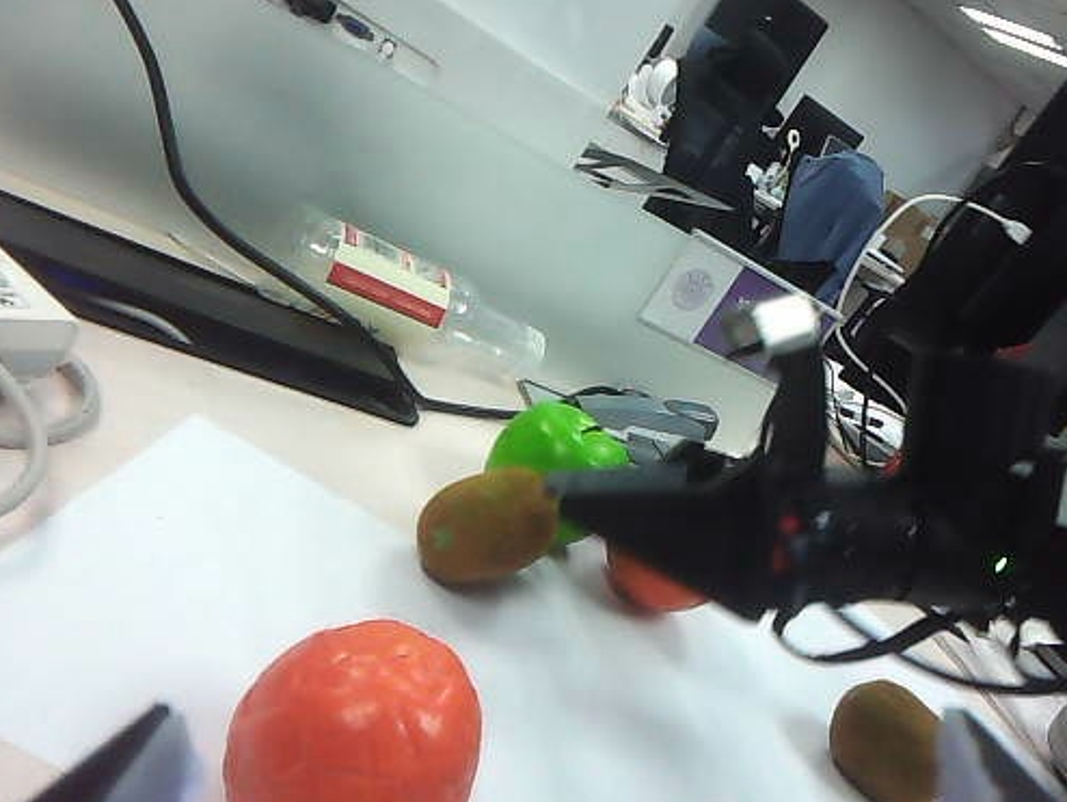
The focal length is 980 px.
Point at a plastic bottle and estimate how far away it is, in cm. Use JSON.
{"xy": [422, 305], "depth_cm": 65.7}
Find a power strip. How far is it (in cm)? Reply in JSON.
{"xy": [3, 316], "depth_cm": 38.7}
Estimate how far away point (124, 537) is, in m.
0.386
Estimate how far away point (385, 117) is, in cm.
66.7
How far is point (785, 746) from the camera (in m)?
0.535
